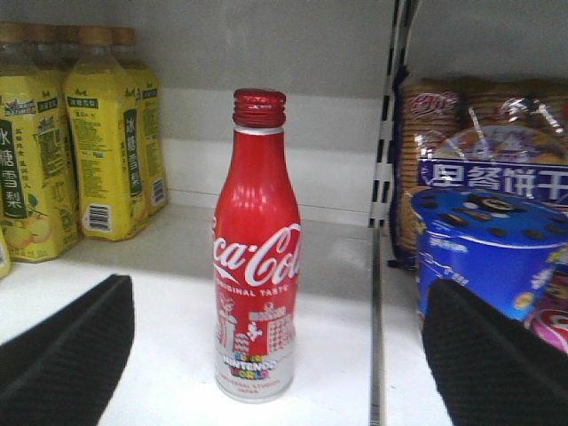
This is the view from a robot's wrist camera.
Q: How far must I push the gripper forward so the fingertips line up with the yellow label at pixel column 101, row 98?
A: 321 millimeters
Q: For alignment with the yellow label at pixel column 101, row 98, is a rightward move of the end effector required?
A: No
